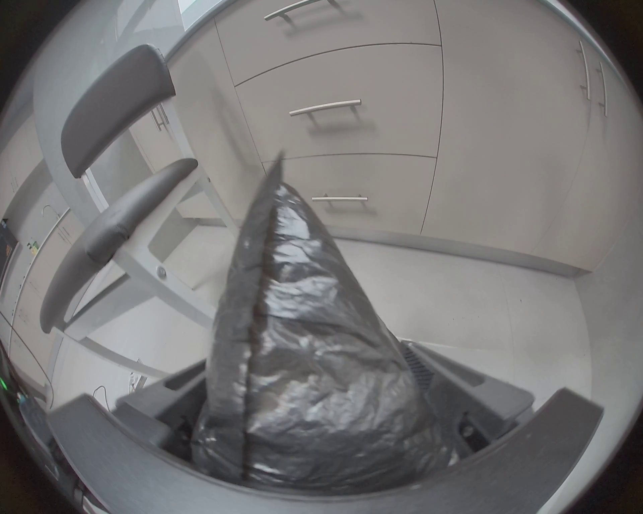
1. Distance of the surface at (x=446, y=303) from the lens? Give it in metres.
I'd estimate 0.416 metres.
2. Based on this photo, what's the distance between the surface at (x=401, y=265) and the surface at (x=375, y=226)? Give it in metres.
Best guess: 0.161 metres.
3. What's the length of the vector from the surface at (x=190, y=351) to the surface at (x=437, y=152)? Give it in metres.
Approximately 0.867 metres.
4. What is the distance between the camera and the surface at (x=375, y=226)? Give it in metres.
It's 0.495 metres away.
